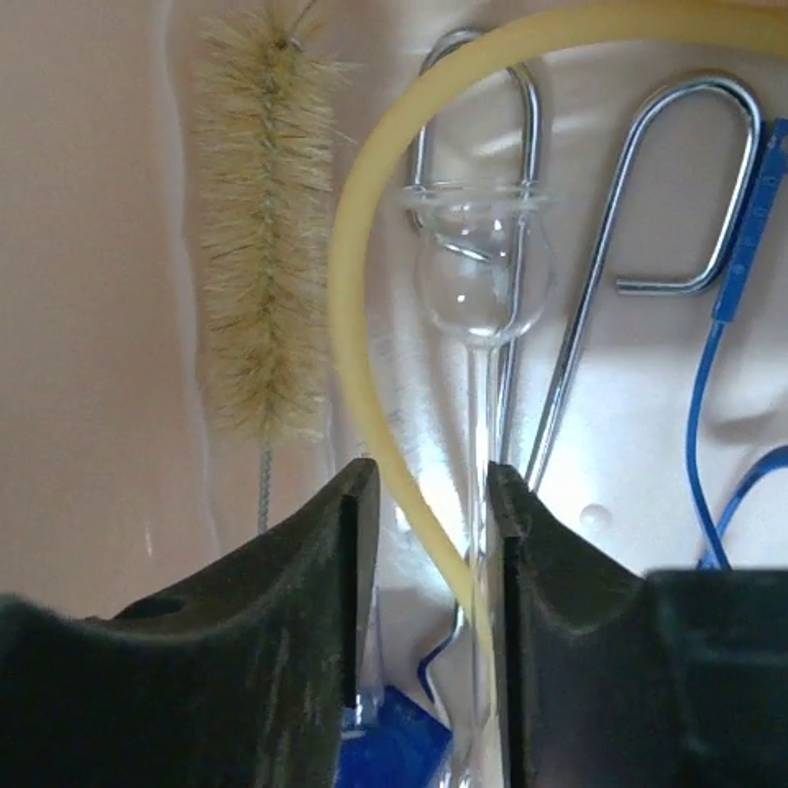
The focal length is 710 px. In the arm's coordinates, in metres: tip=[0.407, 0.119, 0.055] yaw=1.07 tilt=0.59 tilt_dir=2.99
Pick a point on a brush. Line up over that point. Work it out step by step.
Brush: at (265, 82)
Going straight down, the gripper lands at: (473, 413)
Offset right in the image ≈ -0.035 m
Offset up in the image ≈ 0.079 m
Image right, in the arm's axes = (cos(yaw), sin(yaw)) = (cos(1.07), sin(1.07)) = (0.480, 0.877)
Image up, in the arm's axes = (-sin(yaw), cos(yaw)) = (-0.877, 0.480)
Move = offset right × image right + offset up × image up = -0.035 × (0.480, 0.877) + 0.079 × (-0.877, 0.480) = (-0.086, 0.007) m
Target = tip + move = (0.407, 0.119) + (-0.086, 0.007) = (0.321, 0.126) m
Distance to move = √((-0.086)² + 0.007²) = 0.086 m
Lined up already (within 0.02 m)? 0.086 ≥ 0.02, so no
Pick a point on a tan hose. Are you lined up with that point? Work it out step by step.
Tan hose: at (777, 33)
Going straight down, the gripper lands at: (473, 413)
Offset right in the image ≈ 0.063 m
Offset up in the image ≈ 0.088 m
Image right, in the arm's axes = (cos(yaw), sin(yaw)) = (cos(1.07), sin(1.07)) = (0.480, 0.877)
Image up, in the arm's axes = (-sin(yaw), cos(yaw)) = (-0.877, 0.480)
Move = offset right × image right + offset up × image up = 0.063 × (0.480, 0.877) + 0.088 × (-0.877, 0.480) = (-0.047, 0.097) m
Target = tip + move = (0.407, 0.119) + (-0.047, 0.097) = (0.360, 0.216) m
Distance to move = √((-0.047)² + 0.097²) = 0.108 m
Lined up (within 0.02 m)? 0.108 ≥ 0.02, so no
